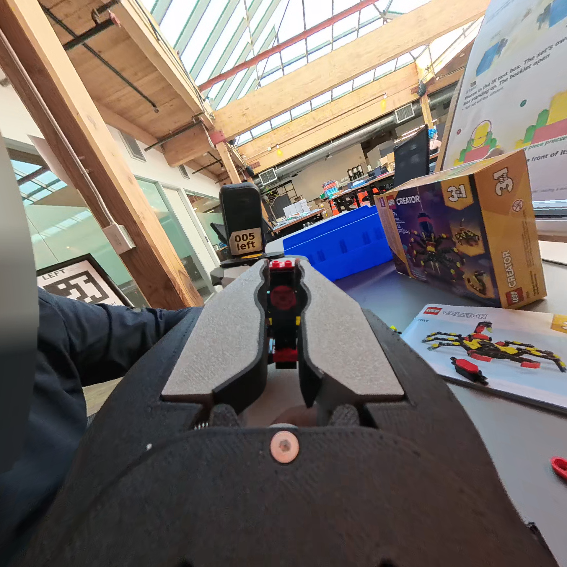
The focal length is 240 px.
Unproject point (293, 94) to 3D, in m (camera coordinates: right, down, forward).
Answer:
(0.195, -3.724, 4.698)

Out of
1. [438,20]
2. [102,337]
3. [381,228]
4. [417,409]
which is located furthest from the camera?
[438,20]

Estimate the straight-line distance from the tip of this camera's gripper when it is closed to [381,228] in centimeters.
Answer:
36.9

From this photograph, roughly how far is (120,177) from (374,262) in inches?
44.53

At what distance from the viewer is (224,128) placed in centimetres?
486.4

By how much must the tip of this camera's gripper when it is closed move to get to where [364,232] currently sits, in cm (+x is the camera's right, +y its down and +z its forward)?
(15.7, -8.4, 30.6)

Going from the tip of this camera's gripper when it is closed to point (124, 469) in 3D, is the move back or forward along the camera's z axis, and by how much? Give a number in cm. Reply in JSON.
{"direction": "back", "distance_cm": 10.4}

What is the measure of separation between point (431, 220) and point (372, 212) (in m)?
0.39

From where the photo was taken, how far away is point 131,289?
10.447 feet

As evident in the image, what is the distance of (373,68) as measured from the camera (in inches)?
181.04

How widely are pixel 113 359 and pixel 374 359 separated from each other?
45.1 centimetres

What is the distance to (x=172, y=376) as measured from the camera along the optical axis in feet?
0.22

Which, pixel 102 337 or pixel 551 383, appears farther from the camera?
pixel 102 337

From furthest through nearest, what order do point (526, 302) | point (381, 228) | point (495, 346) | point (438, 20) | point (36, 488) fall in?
point (438, 20) > point (381, 228) > point (36, 488) > point (526, 302) > point (495, 346)

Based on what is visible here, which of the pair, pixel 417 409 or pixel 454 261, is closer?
pixel 417 409

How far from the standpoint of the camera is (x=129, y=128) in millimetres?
3918

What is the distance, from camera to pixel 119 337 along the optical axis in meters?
0.40

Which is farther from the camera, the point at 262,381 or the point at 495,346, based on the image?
the point at 495,346

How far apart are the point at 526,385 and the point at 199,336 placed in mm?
215

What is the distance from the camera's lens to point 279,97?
4712mm

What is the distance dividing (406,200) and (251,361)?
12.17 inches

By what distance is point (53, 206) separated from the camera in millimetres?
2948

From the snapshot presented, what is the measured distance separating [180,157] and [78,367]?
5.57 meters

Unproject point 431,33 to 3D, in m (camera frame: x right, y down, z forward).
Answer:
(2.684, -4.539, 4.320)

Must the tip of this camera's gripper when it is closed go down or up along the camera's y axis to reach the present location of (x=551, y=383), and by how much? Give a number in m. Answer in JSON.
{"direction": "down", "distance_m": 0.080}

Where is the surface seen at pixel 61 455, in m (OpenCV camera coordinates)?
(-0.269, 0.208, 0.289)

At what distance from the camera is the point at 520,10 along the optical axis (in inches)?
10.41
